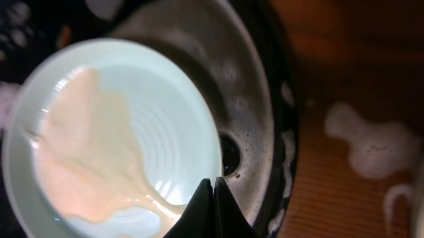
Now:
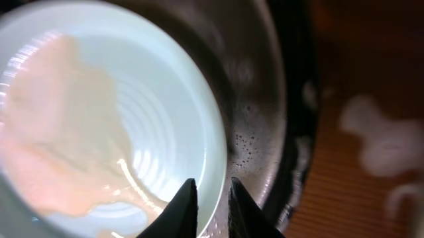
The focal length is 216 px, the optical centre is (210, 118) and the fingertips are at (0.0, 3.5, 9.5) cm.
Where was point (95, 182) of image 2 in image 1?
[114, 188]
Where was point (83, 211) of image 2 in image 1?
[104, 217]
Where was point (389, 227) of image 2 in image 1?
[388, 229]
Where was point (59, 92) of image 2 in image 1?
[88, 116]
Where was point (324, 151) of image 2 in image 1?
[312, 155]
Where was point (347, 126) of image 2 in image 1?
[331, 131]
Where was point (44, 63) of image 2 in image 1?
[74, 92]
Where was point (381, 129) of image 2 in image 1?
[365, 133]
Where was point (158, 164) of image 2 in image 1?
[165, 172]
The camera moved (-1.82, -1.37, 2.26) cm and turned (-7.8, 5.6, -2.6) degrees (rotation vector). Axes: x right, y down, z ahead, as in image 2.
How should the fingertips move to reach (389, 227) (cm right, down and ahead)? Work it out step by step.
In image 1: (388, 229)
Lens distortion: small
With the camera's turn undone = (388, 229) rotated by (7.8, -5.6, 2.6) degrees = (343, 194)
Parallax in x = 343 − 389 = -46 px
Pixels from centre = 343 − 210 = 133 px
Depth = (focal length × move right − pixels from centre × move ahead) / parallax = (216 × (-1.82) − 133 × 2.26) / (-46) = (-393.12 − 300.58) / (-46) = -693.7 / (-46) = 15.1 cm
Right of the camera ≈ 12.7 cm
Down from the camera ≈ 7.7 cm
Offset = (right, down, depth) − fingertips = (12.7, 7.7, 15.1) − (0.0, 3.5, 9.5) = (12.7, 4.2, 5.6) cm
Between the fingers? no
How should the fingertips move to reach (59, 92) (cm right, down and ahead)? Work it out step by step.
In image 1: (88, 116)
Lens distortion: small
With the camera's turn undone = (88, 116) rotated by (7.8, -5.6, 2.6) degrees = (58, 79)
Parallax in y = 79 − 92 = -13 px
Pixels from centre = 79 − 118 = -39 px
Depth = (focal length × move down − pixels from centre × move ahead) / parallax = (216 × (-1.37) − (-39) × 2.26) / (-13) = (-295.92 − (-88.14)) / (-13) = -207.78 / (-13) = 16.0 cm
Right of the camera = (x − centre x) × depth / focal length = (59 − 210) × 16.0 / 216 = -11.2 cm
Down from the camera = (y − centre y) × depth / focal length = (92 − 118) × 16.0 / 216 = -1.9 cm
Offset = (right, down, depth) − fingertips = (-11.2, -1.9, 16.0) − (0.0, 3.5, 9.5) = (-11.2, -5.4, 6.5) cm
Between the fingers? no
